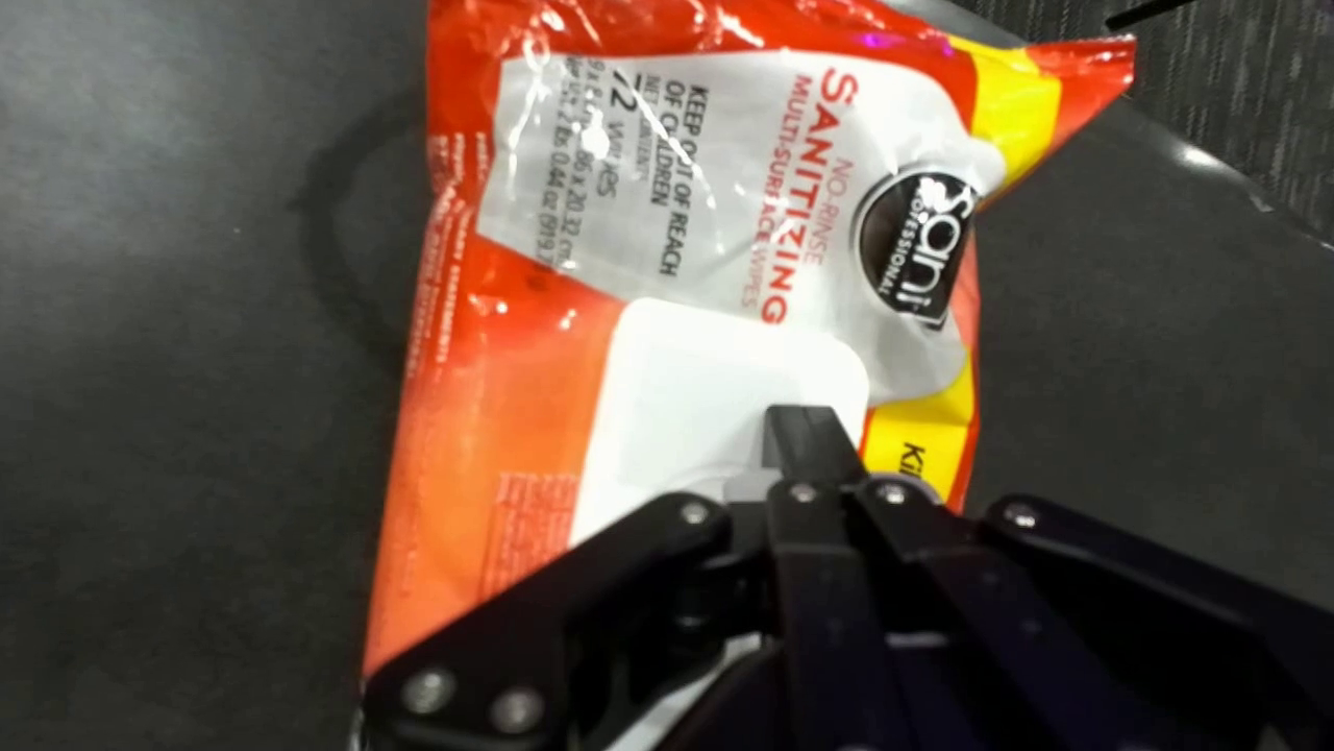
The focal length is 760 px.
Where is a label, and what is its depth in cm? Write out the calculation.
Location: (706, 184)
Edge pixels: (496, 149), (961, 250)
Span in the image = sqrt((961 - 496)**2 + (250 - 149)**2) = 476 px
Actual span ~ 9.6 cm
Distance = focal length * actual span / span in the image = 760 * 9.6 / 476 = 15.3 cm
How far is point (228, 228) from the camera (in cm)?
17.9
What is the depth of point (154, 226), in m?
0.176
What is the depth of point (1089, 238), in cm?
23.4
